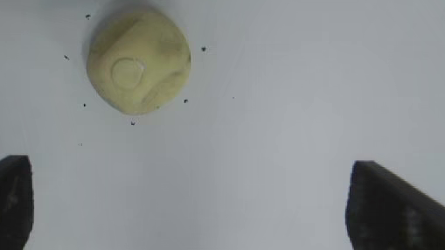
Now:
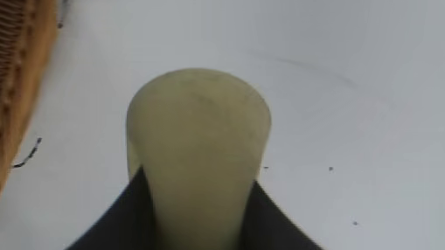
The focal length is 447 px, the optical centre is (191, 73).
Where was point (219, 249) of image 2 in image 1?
moved
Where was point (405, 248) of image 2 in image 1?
[264, 56]
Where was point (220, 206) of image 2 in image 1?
moved
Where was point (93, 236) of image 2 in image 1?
on the gripper
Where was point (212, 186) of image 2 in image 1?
moved
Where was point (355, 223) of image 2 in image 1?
[202, 45]
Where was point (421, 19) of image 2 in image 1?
out of view
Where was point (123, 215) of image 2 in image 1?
on the gripper
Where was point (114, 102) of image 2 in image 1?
out of view
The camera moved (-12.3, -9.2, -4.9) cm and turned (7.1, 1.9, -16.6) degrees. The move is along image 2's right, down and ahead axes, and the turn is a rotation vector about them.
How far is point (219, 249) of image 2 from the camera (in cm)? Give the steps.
In image 1: it moved, so can't triangulate
Depth by eye ≈ 8.9 cm
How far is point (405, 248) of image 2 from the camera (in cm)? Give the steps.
In image 1: (264, 56)
Lens distortion: small
Without the rotation = (264, 56) rotated by (-7.1, -1.9, 16.6) degrees = (243, 130)
Parallax in x = 243 − 405 = -162 px
Pixels from centre = 243 − 191 = 52 px
Depth = (focal length × move right − pixels from centre × move ahead) / parallax = (447 × (-12.3) − 52 × (-4.9)) / (-162) = (-5498.1 − (-254.8)) / (-162) = -5243.3 / (-162) = 32.4 cm
